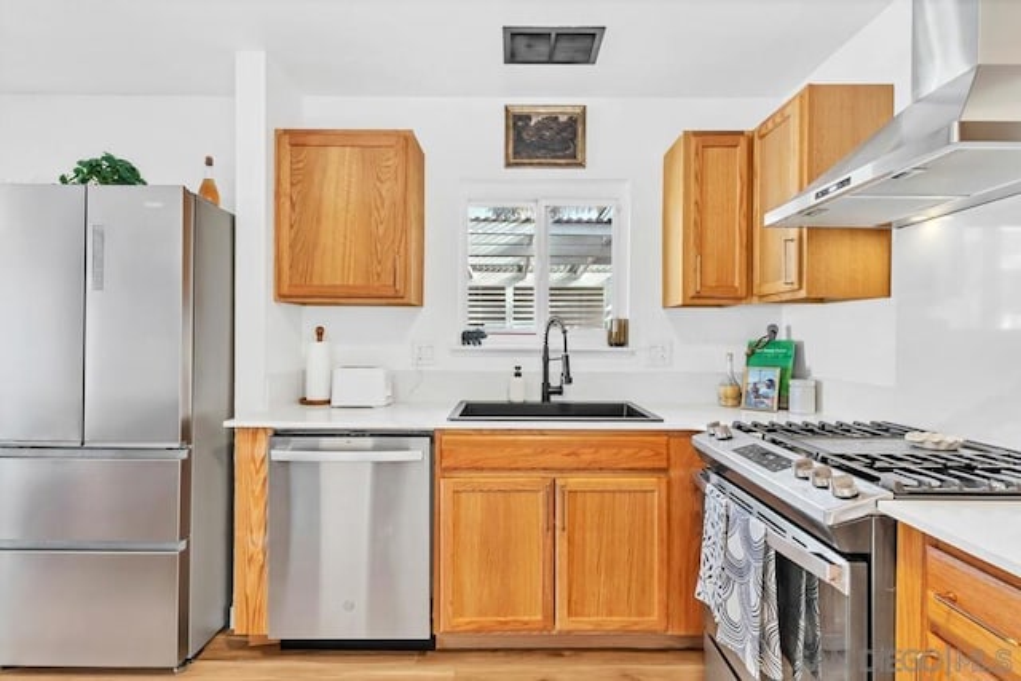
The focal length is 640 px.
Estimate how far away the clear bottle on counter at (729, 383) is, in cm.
302.5
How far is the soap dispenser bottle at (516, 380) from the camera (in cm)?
301.4
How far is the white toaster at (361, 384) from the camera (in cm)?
289.6
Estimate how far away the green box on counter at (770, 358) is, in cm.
296.7
